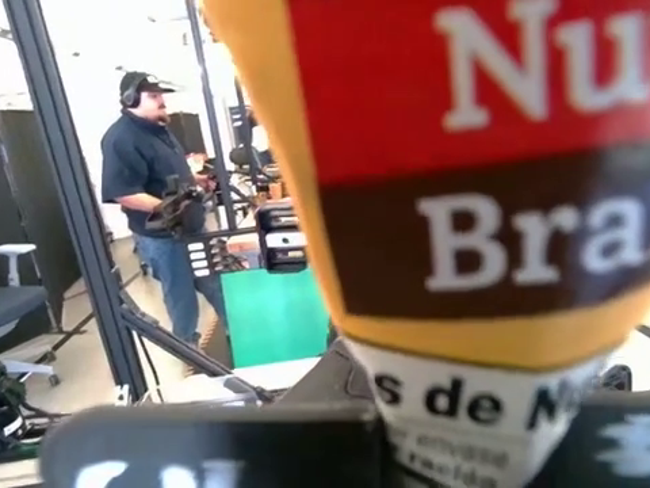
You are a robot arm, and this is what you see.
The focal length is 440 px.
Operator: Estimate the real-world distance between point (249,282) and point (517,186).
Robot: 2.0 m.
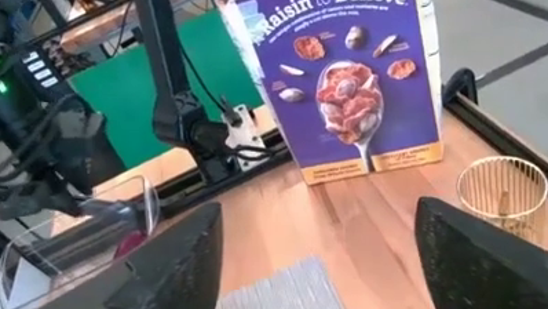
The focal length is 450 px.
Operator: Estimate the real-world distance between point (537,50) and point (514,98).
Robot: 0.4 m.
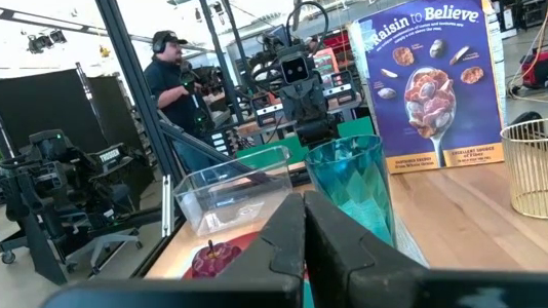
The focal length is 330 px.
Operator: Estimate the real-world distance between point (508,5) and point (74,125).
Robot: 5.4 m.
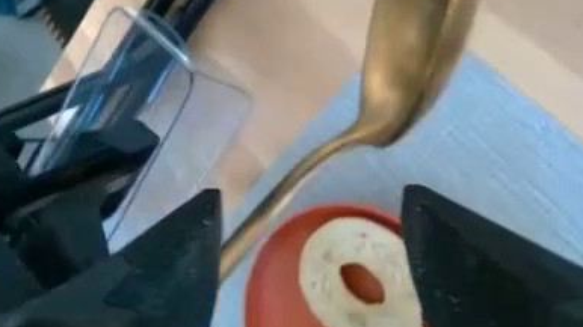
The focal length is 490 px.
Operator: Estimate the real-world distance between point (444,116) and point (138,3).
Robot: 0.4 m.
